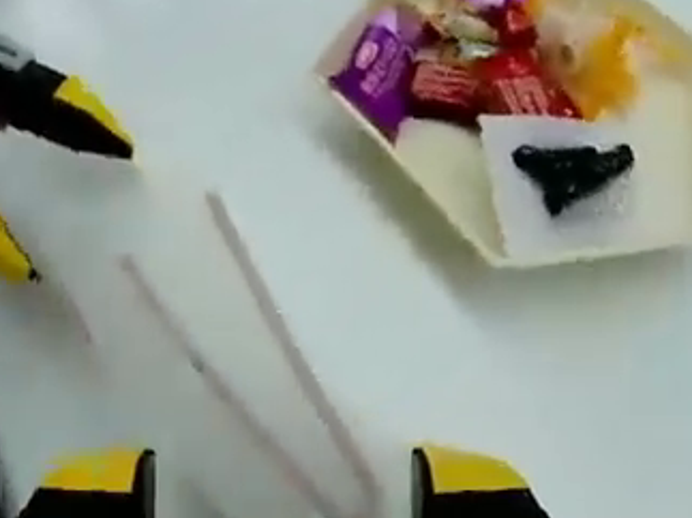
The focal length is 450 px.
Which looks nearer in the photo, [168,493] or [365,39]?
[168,493]

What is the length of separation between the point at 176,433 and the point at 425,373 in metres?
0.095

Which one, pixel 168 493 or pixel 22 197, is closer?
pixel 168 493

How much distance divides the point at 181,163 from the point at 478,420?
0.177 m

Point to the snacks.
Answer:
(470,65)

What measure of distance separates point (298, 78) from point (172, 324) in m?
0.142

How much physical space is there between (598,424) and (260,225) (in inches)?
6.22

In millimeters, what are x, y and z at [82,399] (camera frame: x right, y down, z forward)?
(-110, 62, 164)

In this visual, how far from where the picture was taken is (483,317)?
0.162 metres

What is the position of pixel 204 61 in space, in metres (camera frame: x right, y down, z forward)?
(-0.083, -0.120, 0.246)

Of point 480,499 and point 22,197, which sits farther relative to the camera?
point 22,197

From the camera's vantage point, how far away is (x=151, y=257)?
190 millimetres

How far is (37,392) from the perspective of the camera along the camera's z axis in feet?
0.547

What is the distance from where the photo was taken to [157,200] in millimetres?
203

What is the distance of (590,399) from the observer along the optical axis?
0.143m

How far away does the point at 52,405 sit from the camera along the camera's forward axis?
0.536 ft

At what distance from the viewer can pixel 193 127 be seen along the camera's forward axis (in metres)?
0.222

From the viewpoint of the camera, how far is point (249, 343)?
169 mm
